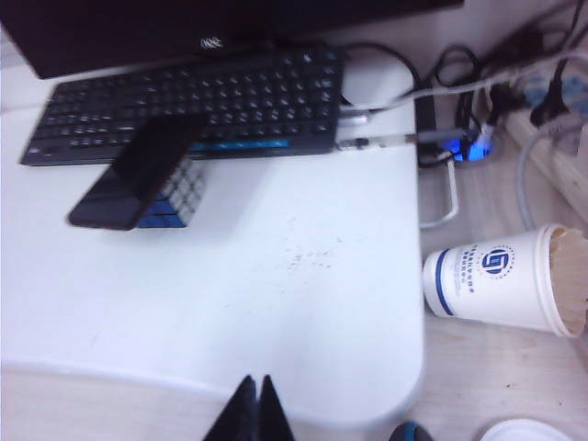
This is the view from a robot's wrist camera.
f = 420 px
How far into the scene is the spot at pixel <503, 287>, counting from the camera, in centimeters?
The camera is 27.5 centimeters from the spot at pixel <503, 287>.

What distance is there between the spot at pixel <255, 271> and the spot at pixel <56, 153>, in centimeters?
Around 37.3 centimeters.

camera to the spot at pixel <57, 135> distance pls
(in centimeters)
Its depth is about 57.0 centimeters.

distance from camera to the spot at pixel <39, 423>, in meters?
About 0.361 meters from the camera.

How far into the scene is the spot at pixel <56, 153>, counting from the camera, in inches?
About 21.9 inches from the camera.

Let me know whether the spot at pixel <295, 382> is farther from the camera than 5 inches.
Yes.

